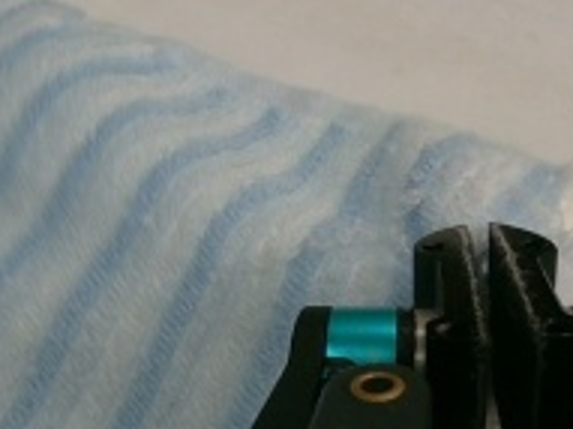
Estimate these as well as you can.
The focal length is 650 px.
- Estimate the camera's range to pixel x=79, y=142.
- Looks like 17.6 centimetres.
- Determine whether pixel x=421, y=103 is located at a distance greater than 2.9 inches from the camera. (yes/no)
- Yes
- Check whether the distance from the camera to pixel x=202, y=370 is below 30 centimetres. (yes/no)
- Yes
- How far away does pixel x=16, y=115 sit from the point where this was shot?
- It's roughly 18.2 centimetres from the lens.
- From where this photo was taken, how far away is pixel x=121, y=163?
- That's 17.2 centimetres.
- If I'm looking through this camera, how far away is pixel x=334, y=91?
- Roughly 19.1 centimetres.
